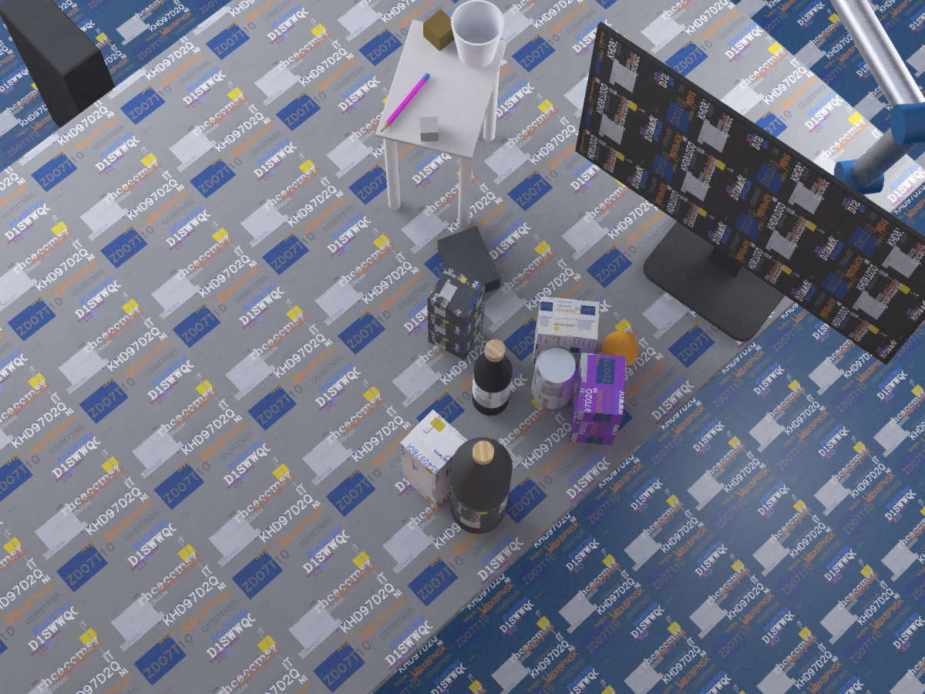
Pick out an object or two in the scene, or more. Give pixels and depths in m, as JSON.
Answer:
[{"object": "block", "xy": [428, 129], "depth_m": 2.216}]

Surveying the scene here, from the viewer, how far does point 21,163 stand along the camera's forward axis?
252.6 centimetres

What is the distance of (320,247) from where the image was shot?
2.477 metres

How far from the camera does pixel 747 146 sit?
2.093 metres

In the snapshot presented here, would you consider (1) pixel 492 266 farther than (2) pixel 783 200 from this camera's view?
Yes

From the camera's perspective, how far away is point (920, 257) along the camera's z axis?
202.4 centimetres

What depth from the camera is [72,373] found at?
2393 mm

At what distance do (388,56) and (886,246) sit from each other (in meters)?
0.987

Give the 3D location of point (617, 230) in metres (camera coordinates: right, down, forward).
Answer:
(0.263, -0.197, 2.495)

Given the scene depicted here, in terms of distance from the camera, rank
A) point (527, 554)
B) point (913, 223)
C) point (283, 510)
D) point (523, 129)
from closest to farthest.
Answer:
point (283, 510) → point (523, 129) → point (527, 554) → point (913, 223)

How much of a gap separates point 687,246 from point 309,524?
0.784 meters

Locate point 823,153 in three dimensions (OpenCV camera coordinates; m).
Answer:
(0.629, -0.336, 2.552)

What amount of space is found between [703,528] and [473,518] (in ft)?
3.830

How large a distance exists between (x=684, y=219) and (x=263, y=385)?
0.738 m

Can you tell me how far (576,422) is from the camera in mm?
2264

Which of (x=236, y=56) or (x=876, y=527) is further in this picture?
(x=876, y=527)

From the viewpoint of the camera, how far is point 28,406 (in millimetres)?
2372

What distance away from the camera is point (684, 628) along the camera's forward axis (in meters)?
3.175
